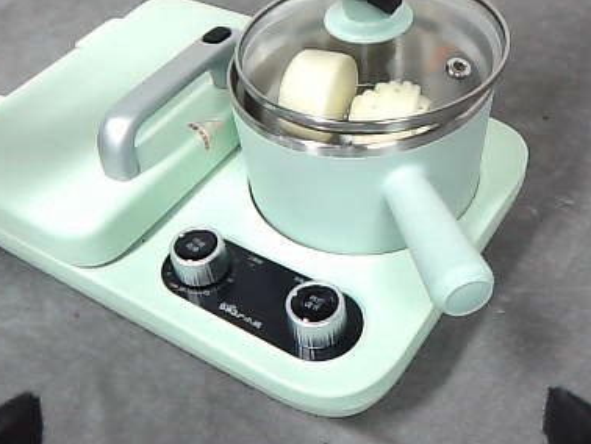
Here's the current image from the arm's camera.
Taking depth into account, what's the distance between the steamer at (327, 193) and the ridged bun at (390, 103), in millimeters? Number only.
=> 74
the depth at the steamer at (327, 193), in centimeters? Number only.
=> 39.3
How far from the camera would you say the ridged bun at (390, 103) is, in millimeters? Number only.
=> 425
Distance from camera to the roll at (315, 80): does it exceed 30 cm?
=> Yes.
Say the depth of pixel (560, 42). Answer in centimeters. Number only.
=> 65.2
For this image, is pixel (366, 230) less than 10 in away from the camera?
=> No.
